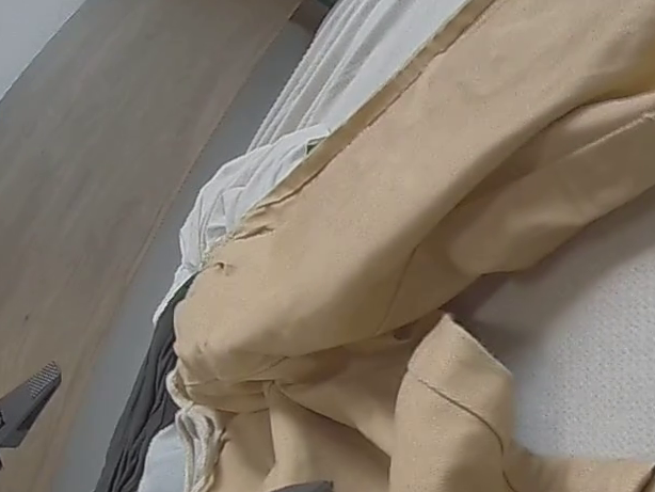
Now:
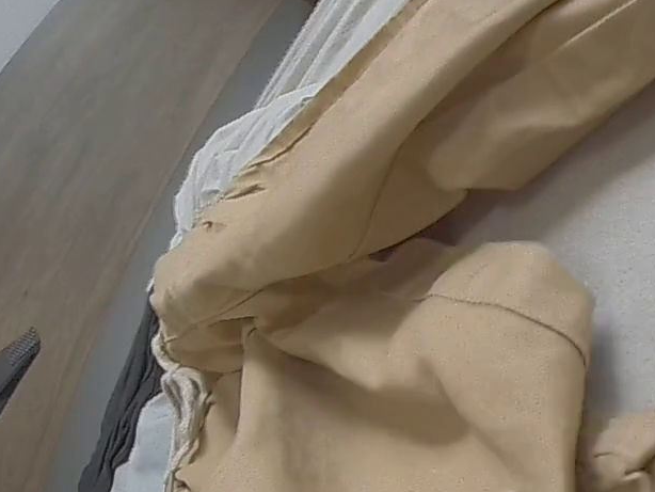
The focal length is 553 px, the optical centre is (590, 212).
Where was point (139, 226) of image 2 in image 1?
[139, 254]
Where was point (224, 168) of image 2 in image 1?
[230, 205]
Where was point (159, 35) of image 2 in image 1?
[160, 63]
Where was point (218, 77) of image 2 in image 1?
[218, 105]
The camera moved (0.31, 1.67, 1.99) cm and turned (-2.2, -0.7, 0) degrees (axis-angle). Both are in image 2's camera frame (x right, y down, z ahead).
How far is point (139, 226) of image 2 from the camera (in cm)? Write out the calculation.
Match in image 1: (139, 254)
Lens distortion: too large to triangulate
Estimated depth: about 80.2 cm
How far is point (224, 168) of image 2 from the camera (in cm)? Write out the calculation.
Match in image 1: (230, 205)
Lens distortion: too large to triangulate
Estimated depth: about 49.8 cm
